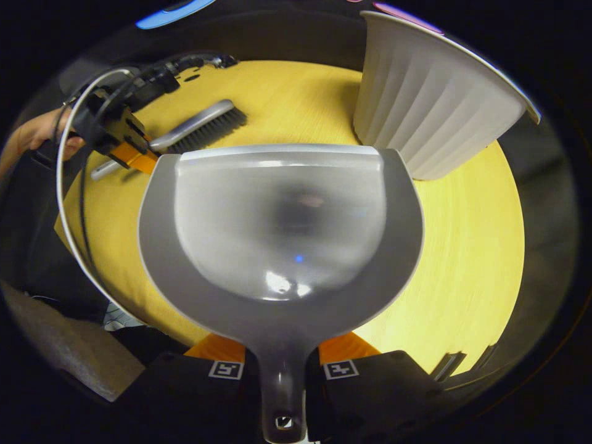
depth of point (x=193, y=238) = 0.14 m
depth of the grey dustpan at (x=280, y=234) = 0.15 m
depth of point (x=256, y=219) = 0.15 m
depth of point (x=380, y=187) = 0.16 m
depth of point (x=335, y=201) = 0.16 m
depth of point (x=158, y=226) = 0.12 m
